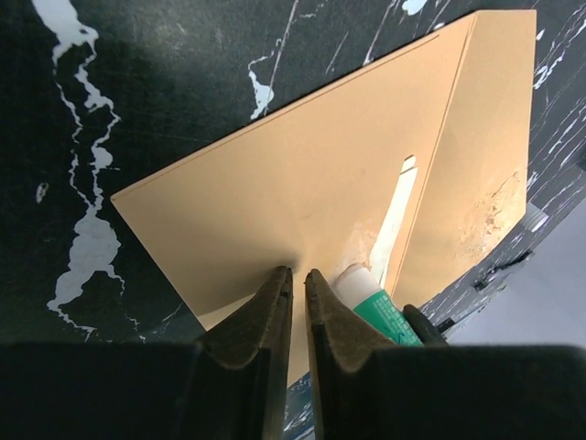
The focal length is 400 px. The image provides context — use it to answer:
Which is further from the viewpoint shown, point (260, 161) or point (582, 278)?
point (582, 278)

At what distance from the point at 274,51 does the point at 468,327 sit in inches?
35.81

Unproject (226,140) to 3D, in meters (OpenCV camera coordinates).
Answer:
(-0.015, -0.018, 0.089)

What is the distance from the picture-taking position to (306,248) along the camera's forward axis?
5.64 inches

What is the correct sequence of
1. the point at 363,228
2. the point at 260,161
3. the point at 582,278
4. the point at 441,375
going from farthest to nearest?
the point at 582,278, the point at 363,228, the point at 260,161, the point at 441,375

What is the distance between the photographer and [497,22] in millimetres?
119

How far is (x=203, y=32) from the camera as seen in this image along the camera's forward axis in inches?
2.74

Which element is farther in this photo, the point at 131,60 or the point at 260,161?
the point at 260,161

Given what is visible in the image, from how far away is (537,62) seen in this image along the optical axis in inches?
6.33

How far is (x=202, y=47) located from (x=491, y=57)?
0.340 feet

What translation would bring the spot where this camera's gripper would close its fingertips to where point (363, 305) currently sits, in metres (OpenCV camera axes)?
(0.030, 0.019, 0.027)

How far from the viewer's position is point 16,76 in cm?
5.7

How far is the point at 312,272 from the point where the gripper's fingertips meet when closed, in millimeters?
17

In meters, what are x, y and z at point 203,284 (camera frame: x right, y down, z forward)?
(-0.027, 0.020, 0.122)

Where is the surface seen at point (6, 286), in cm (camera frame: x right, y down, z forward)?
(-5.8, 1.4, 8.1)

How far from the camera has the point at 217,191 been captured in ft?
0.319

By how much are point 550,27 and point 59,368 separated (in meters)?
0.183

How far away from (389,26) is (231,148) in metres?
0.049

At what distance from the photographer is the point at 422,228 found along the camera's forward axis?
0.669 feet

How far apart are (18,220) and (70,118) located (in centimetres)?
2.3

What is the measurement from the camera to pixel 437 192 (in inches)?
7.14

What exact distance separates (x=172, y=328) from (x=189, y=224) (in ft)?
0.161

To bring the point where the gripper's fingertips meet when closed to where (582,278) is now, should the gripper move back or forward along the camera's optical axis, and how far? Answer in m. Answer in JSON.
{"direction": "forward", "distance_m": 0.514}

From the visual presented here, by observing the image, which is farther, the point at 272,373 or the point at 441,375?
the point at 272,373

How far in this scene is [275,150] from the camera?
10.0cm

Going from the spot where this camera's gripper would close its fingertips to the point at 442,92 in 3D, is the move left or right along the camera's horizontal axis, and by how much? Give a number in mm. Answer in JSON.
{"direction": "right", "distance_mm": 47}

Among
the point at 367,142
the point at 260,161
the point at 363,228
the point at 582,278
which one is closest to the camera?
the point at 260,161
